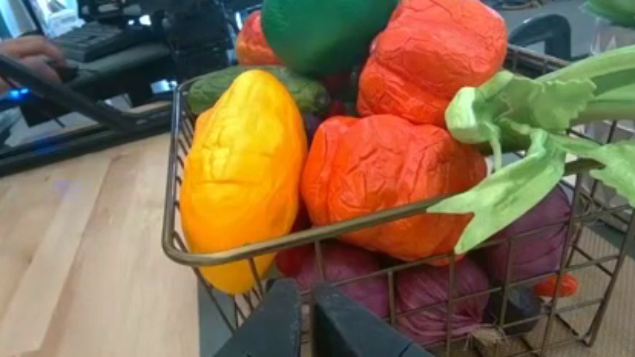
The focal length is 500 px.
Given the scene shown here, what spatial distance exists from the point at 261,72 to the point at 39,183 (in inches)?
20.14

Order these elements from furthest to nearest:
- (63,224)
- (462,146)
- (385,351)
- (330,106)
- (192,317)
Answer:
(63,224), (192,317), (330,106), (462,146), (385,351)

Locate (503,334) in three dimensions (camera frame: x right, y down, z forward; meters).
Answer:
(0.088, 0.075, 0.242)

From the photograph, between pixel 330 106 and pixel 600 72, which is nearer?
pixel 600 72

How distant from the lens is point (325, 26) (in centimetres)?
25.8

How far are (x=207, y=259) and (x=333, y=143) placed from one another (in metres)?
0.074

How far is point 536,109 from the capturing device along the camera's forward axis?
22.5cm

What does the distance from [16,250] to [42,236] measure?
2.9 centimetres

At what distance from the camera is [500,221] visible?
0.150 meters

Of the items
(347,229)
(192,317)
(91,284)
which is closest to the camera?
(347,229)

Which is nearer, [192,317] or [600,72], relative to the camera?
[600,72]

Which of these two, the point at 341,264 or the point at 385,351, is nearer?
the point at 385,351

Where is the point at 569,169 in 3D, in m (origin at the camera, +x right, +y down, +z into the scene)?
(0.087, -0.003, 0.185)

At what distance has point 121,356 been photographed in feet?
1.032

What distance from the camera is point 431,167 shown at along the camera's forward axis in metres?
0.199

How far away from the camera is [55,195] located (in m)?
0.581

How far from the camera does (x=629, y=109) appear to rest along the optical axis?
0.696 ft

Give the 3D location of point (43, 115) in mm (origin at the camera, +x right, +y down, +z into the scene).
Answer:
(-486, -113, 842)

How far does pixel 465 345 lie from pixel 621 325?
0.088m

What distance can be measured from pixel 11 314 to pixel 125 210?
0.530 ft

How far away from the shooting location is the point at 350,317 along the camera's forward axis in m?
0.084

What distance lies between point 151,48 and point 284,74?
2.533 ft

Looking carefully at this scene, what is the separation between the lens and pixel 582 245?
0.337 meters
